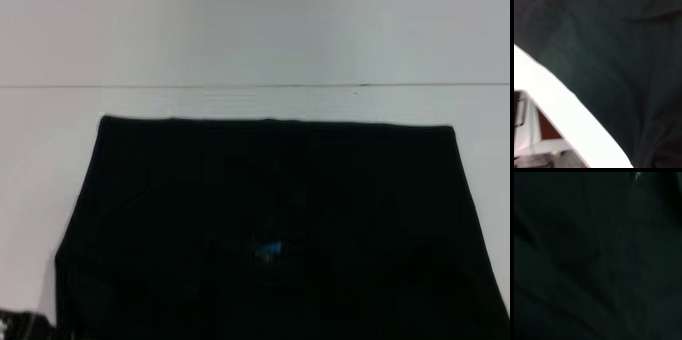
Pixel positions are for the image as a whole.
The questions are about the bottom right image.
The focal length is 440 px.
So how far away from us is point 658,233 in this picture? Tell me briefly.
About 40.0 cm from the camera.
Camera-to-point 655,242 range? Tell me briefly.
Estimated at 39.2 cm.
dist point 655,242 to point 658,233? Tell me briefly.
Around 1.2 cm, point to point.
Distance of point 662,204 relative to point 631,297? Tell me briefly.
Somewhere around 12.0 cm.
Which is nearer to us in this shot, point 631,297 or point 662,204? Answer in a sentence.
Pretty sure it's point 631,297.
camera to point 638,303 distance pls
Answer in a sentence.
That's 34.8 cm.
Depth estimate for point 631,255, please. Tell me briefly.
Approximately 35.0 cm.
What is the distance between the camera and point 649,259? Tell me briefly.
37.5 cm.
